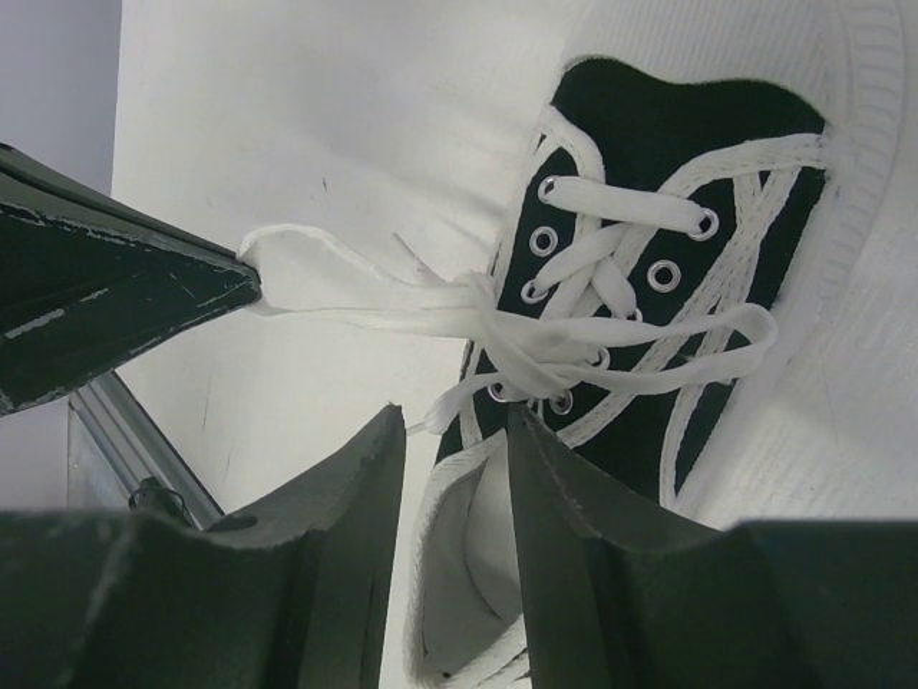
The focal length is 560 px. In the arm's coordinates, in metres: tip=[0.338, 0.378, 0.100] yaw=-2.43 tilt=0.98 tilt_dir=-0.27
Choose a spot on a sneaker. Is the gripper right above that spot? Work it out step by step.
Sneaker: pixel (706, 175)
Going straight down, the gripper lands at: (479, 411)
Gap right in the picture ≈ 0.051 m
Gap up in the picture ≈ 0.062 m
Picture right, in the arm's axes = (cos(yaw), sin(yaw)) = (cos(-2.43), sin(-2.43)) = (-0.757, -0.653)
Picture up, in the arm's axes = (-sin(yaw), cos(yaw)) = (0.653, -0.757)
Move = gap right · picture right + gap up · picture up = 0.051 · (-0.757, -0.653) + 0.062 · (0.653, -0.757) = (0.002, -0.080) m
Goal = tip + move = (0.338, 0.378) + (0.002, -0.080) = (0.340, 0.298) m
Length of the move = √(0.002² + (-0.080)²) = 0.080 m
Lined up (within 0.02 m)? 0.080 ≥ 0.02, so no
